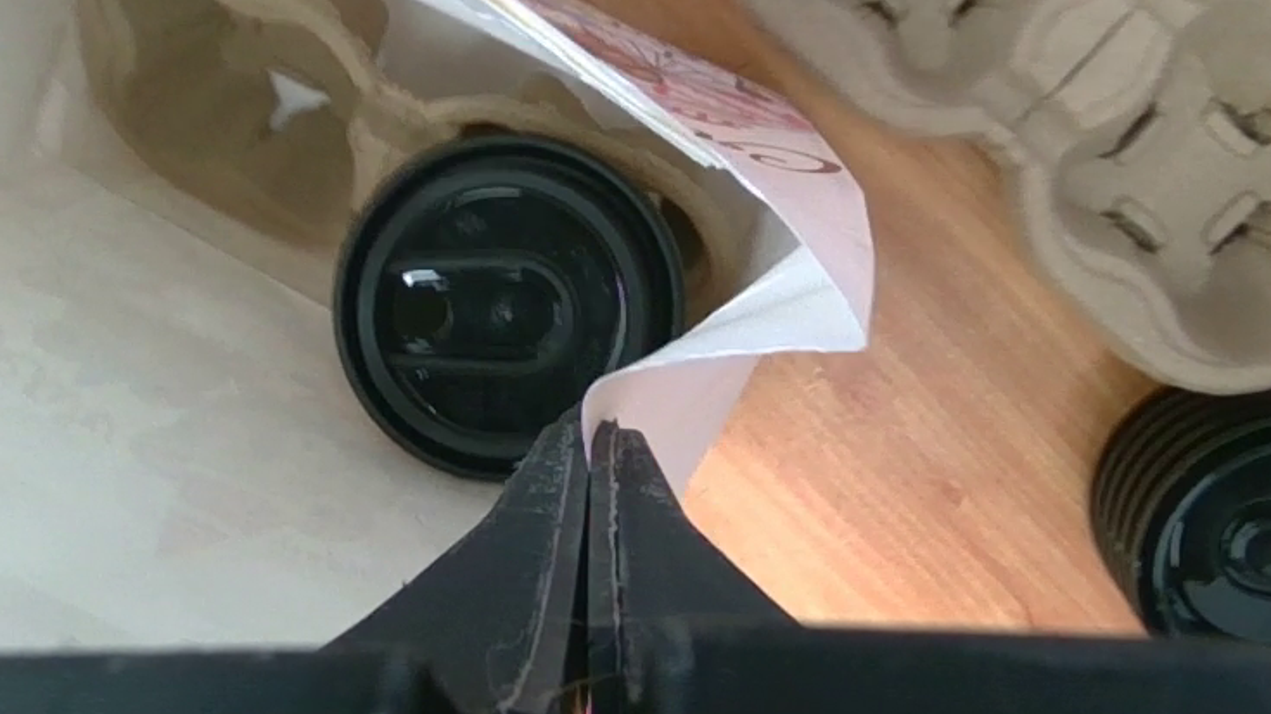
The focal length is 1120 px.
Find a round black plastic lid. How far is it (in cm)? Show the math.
Position in the image: (512, 279)
Edge pixels: (360, 399), (626, 180)
Apparent size = sqrt((626 - 360)^2 + (399 - 180)^2) = 345 px
Actual size: about 8.3 cm
Distance = focal length * actual size / apparent size = 1120 * 8.3 / 345 = 26.9 cm
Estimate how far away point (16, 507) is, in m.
0.23
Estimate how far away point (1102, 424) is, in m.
0.38
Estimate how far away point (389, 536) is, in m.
0.26
